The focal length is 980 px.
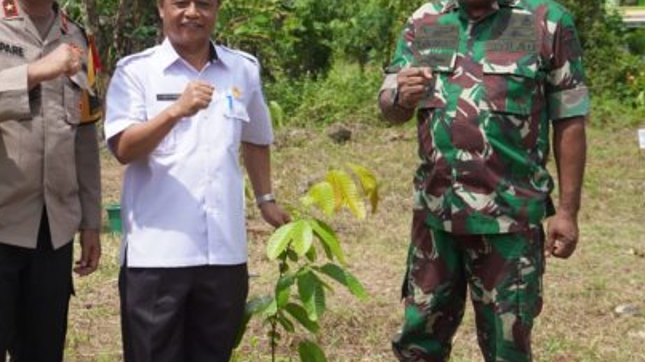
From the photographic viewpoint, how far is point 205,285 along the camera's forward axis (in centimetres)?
308

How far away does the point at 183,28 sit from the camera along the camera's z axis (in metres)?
3.01

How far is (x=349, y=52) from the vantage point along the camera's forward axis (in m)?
20.2

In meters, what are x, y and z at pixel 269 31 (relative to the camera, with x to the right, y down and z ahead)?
(-0.73, -2.05, 13.47)

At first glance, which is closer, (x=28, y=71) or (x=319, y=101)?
(x=28, y=71)

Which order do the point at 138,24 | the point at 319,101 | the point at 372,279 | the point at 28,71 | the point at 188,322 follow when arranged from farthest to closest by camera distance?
the point at 319,101, the point at 138,24, the point at 372,279, the point at 188,322, the point at 28,71

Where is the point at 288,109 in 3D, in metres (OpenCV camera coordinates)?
(-0.55, -1.13, 15.66)

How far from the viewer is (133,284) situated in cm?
305

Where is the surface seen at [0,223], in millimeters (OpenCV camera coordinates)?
(-941, 124, 2780)

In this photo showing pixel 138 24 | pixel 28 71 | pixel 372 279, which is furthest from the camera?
pixel 138 24

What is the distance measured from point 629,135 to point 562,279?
809 cm

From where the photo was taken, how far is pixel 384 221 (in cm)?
865

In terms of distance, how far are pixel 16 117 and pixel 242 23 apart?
10564 millimetres

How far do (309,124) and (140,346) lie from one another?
38.5ft

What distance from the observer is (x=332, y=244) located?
319 cm

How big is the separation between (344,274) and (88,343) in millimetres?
2094

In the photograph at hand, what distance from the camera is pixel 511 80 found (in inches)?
126

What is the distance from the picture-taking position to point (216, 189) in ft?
10.1

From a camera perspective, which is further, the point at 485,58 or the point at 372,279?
the point at 372,279

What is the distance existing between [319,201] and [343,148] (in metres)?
9.35

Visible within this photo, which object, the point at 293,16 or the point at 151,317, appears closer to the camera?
the point at 151,317

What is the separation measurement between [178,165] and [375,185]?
2.27 feet

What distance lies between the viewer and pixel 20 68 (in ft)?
8.84
